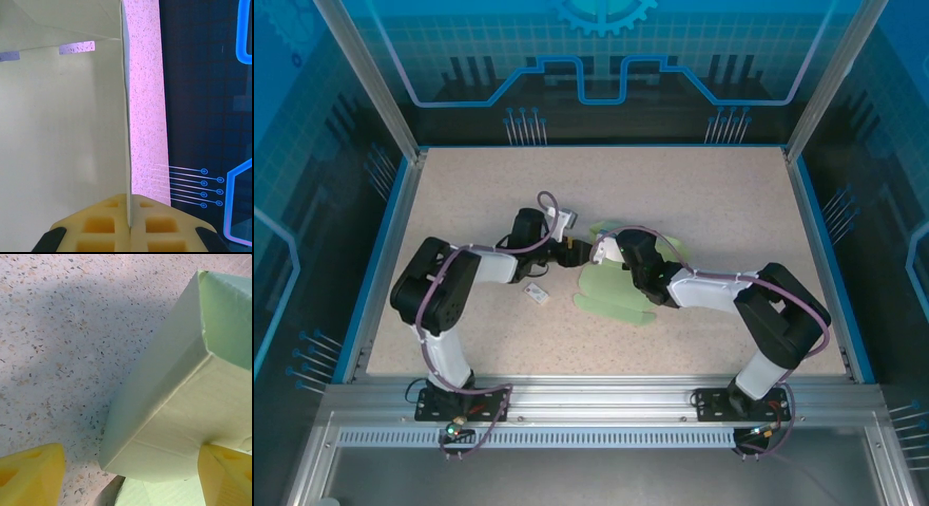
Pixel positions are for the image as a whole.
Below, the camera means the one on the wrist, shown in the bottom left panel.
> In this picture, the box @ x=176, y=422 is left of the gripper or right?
I'm going with right.
